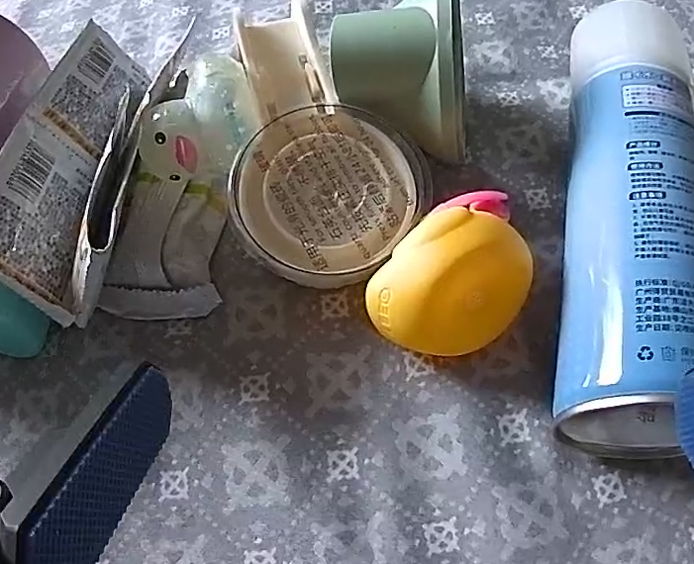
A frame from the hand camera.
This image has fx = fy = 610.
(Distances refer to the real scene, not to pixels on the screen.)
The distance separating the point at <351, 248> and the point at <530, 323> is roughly 5.4 cm.
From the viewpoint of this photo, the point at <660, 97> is 14.9 cm away.
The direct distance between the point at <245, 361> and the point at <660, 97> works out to 13.7 cm.
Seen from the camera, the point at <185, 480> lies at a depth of 14.8 cm.
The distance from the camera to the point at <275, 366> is 16.3 cm.
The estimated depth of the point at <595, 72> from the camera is 16.4 cm.
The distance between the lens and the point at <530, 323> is 16.3 cm.
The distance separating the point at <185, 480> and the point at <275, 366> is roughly 3.9 cm.
